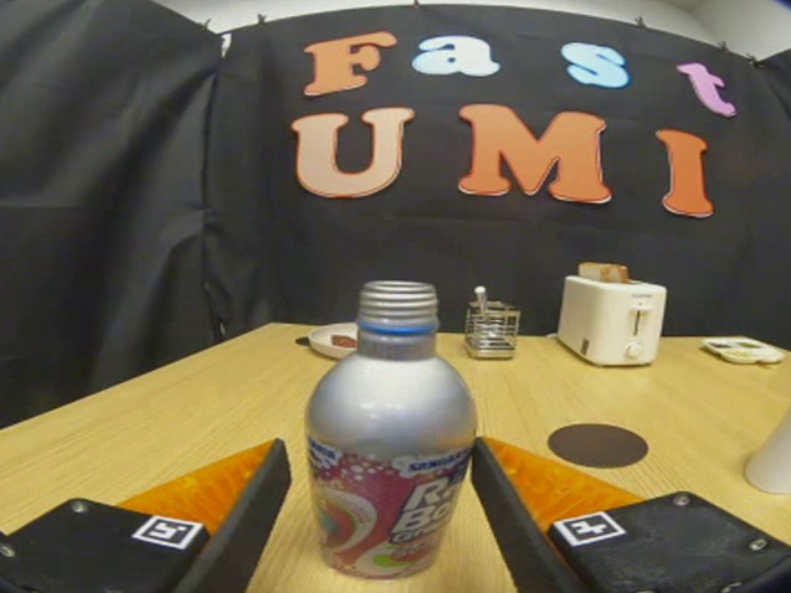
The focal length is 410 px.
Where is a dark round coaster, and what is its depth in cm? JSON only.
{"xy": [597, 445], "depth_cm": 30.5}
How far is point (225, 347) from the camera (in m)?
0.651
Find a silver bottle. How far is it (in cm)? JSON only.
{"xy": [390, 426], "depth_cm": 12.4}
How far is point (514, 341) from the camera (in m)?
0.609
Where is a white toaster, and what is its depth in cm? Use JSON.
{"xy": [611, 319], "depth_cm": 51.1}
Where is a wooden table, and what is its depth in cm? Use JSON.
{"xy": [147, 413], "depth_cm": 35.2}
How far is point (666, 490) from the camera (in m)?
0.209
